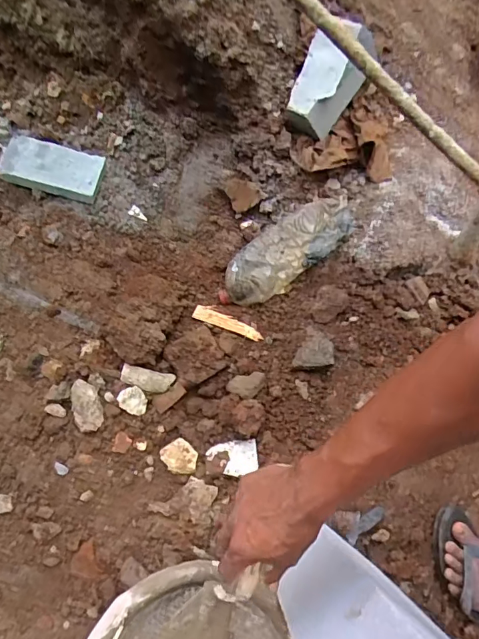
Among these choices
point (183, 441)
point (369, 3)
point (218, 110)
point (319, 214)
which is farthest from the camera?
point (369, 3)

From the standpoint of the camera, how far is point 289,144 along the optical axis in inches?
41.43

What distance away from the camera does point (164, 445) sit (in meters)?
0.852

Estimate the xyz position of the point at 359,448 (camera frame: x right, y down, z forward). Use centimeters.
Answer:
(10.0, 10.8, 39.6)

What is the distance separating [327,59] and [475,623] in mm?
1110

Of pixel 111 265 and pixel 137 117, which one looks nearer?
pixel 111 265

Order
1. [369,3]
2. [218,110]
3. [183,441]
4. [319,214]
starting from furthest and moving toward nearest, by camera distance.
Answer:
[369,3]
[218,110]
[319,214]
[183,441]

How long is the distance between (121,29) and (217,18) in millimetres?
272

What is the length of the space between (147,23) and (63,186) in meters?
0.395

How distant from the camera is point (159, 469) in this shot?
2.739 feet

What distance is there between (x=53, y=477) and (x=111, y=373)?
0.201m

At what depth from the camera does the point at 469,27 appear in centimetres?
140.5

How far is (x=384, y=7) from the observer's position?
1259mm

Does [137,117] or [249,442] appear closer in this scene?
[249,442]

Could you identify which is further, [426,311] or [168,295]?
[426,311]

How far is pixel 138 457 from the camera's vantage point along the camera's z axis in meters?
0.827

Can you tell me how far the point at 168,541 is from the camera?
78.6 centimetres

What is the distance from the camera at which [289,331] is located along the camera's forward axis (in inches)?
37.22

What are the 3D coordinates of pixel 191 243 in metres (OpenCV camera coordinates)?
(-0.106, -0.168, 1.041)

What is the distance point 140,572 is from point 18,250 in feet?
2.272

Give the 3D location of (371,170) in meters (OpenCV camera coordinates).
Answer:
(0.295, -0.332, 1.056)

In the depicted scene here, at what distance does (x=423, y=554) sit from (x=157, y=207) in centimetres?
87.8

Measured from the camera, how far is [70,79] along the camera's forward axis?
1139mm
